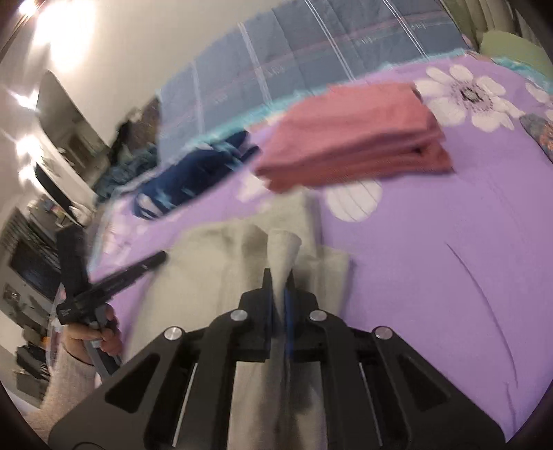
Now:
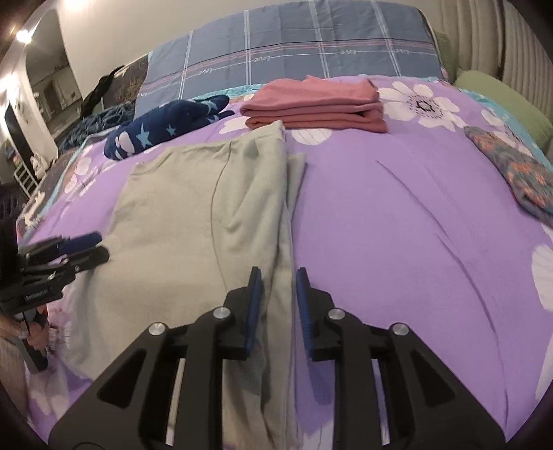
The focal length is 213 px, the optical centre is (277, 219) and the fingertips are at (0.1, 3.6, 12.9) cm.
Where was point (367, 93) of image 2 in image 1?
[417, 113]
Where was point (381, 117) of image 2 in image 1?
[441, 148]
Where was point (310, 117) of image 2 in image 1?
[348, 165]
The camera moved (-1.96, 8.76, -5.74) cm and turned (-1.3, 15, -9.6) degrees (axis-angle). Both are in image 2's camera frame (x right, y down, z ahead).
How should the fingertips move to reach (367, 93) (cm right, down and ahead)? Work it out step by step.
In image 1: (417, 113)
Lens distortion: too large to triangulate
Depth by eye ≈ 22.0 cm
Right of the camera ≈ 11.6 cm
Down from the camera ≈ -16.3 cm
From the fingertips = (right, down, depth) - fingertips = (11.6, -16.3, 22.0) - (0.1, 3.6, 12.9) = (11.5, -19.9, 9.1) cm
Between the fingers? no
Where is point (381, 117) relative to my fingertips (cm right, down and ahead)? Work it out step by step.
In image 1: (441, 148)
Lens distortion: too large to triangulate
Depth by eye ≈ 22.7 cm
Right of the camera ≈ 13.4 cm
Down from the camera ≈ -13.2 cm
From the fingertips = (right, down, depth) - fingertips = (13.4, -13.2, 22.7) - (0.1, 3.6, 12.9) = (13.3, -16.8, 9.8) cm
Between the fingers? no
